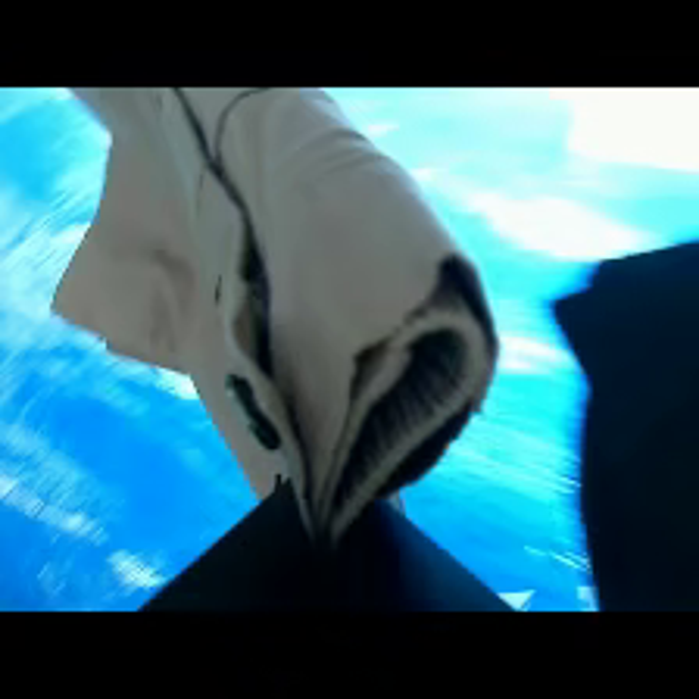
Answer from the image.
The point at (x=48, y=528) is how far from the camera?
About 51.9 cm
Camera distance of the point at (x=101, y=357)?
About 49.3 cm
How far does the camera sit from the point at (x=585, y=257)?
About 40.1 cm
